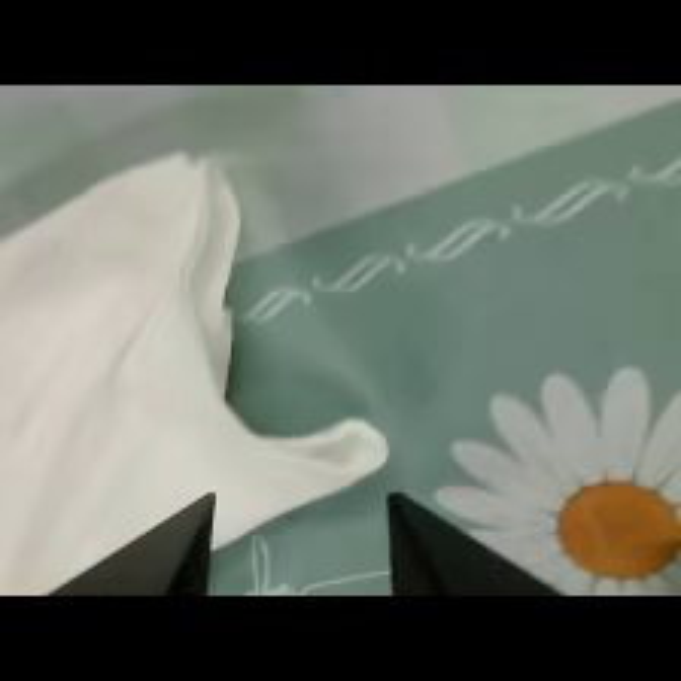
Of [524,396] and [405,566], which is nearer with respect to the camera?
[405,566]

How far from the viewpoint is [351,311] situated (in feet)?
0.85

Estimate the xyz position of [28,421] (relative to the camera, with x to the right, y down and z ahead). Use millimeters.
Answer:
(-120, 19, 315)

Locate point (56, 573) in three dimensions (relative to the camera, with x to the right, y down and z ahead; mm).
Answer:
(-116, 95, 338)

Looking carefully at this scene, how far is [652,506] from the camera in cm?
24.8

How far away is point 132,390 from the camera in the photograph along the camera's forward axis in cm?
29.5

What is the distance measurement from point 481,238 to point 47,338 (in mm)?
184

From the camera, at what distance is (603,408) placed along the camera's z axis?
24.3 centimetres

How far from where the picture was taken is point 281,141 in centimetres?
24.8

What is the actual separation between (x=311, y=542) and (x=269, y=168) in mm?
152

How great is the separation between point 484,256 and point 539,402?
56 millimetres

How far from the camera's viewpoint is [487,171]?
23.3 centimetres

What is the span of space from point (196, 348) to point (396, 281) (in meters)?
0.08

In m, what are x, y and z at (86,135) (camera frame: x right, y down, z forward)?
(-0.080, -0.093, 0.268)

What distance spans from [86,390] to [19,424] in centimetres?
4.1

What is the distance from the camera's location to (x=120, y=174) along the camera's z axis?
26.9cm

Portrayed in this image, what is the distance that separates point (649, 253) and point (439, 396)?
84 mm

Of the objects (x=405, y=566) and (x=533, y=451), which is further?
(x=533, y=451)

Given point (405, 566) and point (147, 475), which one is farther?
point (147, 475)

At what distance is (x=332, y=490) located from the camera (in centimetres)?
27.8

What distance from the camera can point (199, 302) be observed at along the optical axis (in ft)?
0.90
